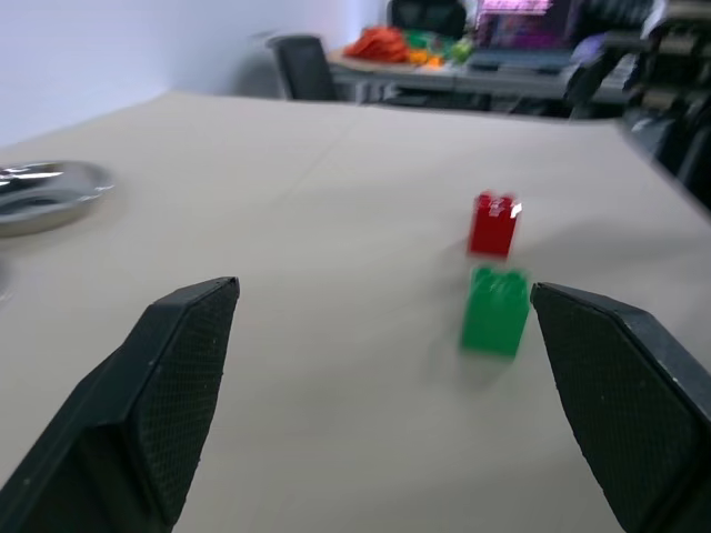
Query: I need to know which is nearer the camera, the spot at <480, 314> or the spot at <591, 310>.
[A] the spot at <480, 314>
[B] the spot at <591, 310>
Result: [B] the spot at <591, 310>
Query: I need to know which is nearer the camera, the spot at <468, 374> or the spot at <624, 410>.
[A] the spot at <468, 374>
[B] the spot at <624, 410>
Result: [B] the spot at <624, 410>
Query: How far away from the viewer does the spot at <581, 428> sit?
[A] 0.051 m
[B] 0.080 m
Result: [B] 0.080 m
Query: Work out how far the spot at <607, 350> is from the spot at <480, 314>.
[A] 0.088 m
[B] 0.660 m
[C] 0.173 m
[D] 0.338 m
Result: [C] 0.173 m
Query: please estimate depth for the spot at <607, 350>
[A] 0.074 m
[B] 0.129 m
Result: [A] 0.074 m
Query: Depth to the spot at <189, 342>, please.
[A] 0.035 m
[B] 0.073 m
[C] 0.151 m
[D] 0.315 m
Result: [B] 0.073 m
